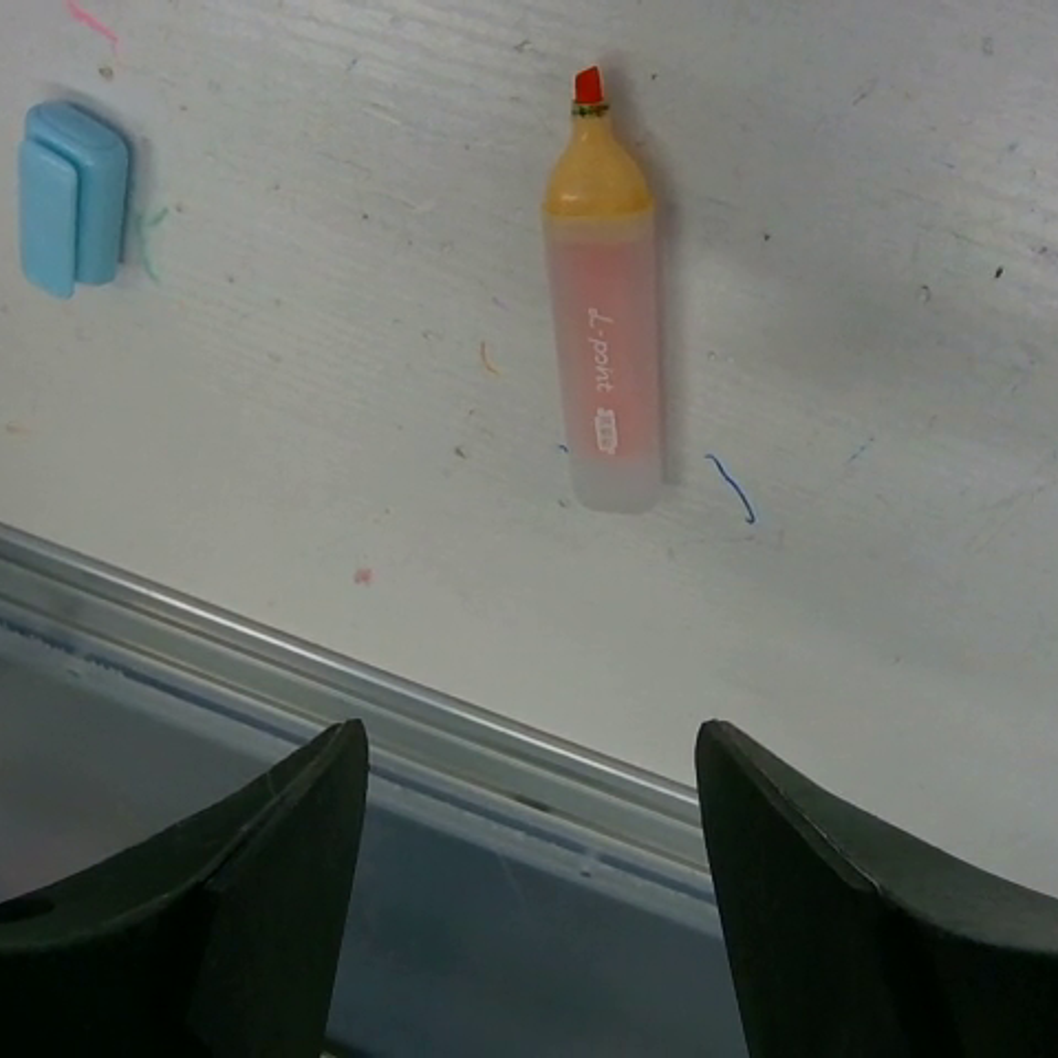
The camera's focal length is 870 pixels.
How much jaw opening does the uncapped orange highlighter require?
approx. 0.9 in

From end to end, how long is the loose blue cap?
approx. 1.7 in

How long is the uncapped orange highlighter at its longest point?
approx. 4.0 in

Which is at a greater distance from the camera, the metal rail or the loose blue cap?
the metal rail

